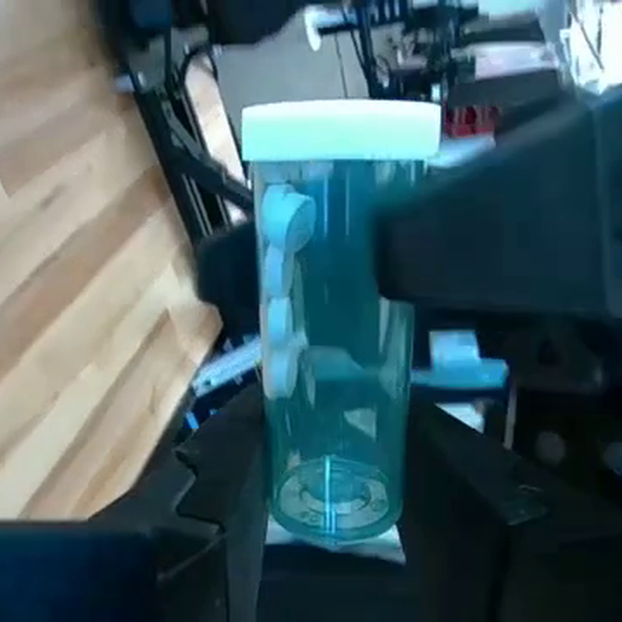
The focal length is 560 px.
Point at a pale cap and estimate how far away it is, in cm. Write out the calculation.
Location: (341, 132)
Endpoints: (242, 130), (441, 130)
Size in the image = 441 - 242 = 199 px
Actual size ~ 2.9 cm
Depth = focal length * actual size / size in the image = 560 * 2.9 / 199 = 8.2 cm
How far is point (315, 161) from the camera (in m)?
0.08
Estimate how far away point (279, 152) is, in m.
0.08
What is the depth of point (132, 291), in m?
0.54
